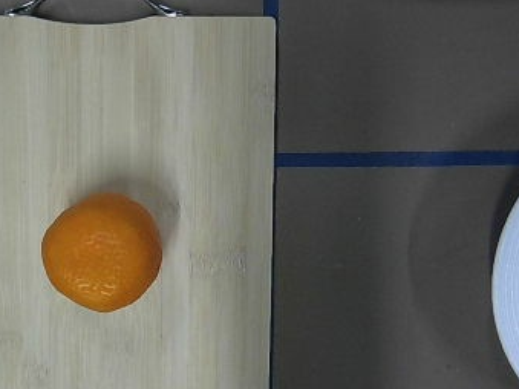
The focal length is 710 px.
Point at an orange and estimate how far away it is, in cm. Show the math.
Position in the image: (103, 245)
Endpoints: (50, 280), (156, 226)
Span in pixels = √((156 − 50)² + (280 − 226)²) = 119 px
Actual span ≈ 7.1 cm
Depth = focal length × actual span ÷ span in pixels = 710 × 7.1 ÷ 119 = 42.4 cm
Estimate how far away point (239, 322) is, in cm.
48.3
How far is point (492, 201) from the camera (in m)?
0.479
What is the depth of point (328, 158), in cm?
47.9
